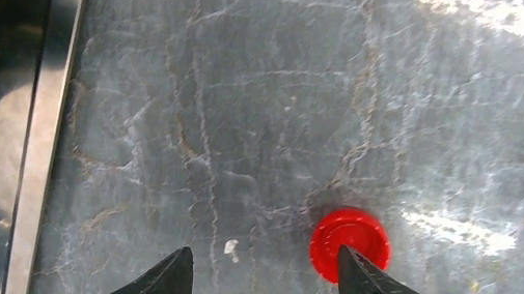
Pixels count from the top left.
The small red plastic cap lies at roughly 155 millimetres from the camera.
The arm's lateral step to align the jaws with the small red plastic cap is 33 millimetres to the right.
